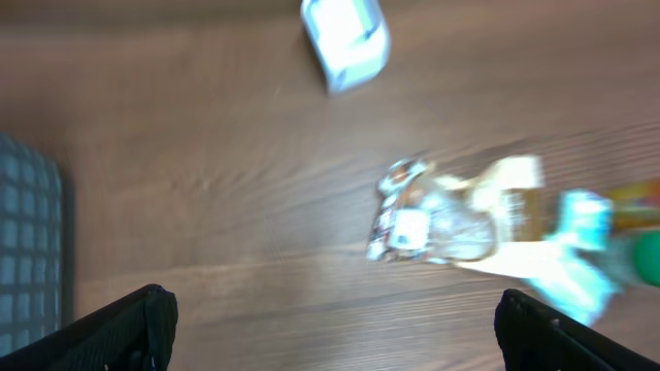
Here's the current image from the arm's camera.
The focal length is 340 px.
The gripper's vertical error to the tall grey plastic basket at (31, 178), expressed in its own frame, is 9 centimetres down.
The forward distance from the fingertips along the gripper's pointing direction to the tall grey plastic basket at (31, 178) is 27 centimetres.
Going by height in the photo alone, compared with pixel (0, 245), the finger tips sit lower.
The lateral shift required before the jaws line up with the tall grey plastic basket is 34 centimetres left.
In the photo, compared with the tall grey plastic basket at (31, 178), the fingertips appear lower.
